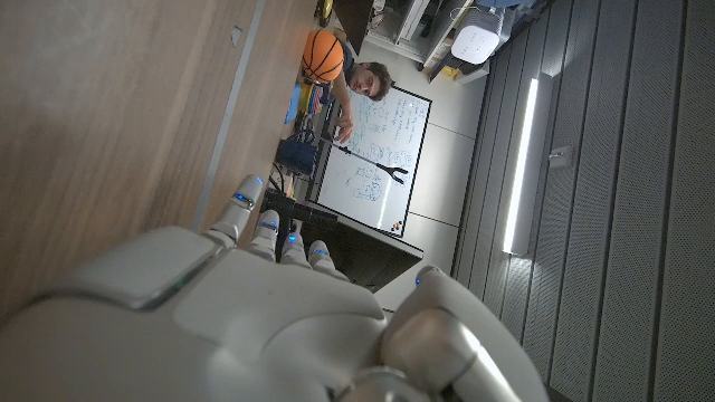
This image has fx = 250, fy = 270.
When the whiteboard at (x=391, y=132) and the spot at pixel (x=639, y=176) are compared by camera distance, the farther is the whiteboard at (x=391, y=132).
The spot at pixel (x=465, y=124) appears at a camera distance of 8.2 feet.
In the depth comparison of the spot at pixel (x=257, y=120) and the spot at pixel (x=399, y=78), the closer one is the spot at pixel (x=257, y=120).
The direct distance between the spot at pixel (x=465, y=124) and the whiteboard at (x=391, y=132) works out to 2.9 feet.
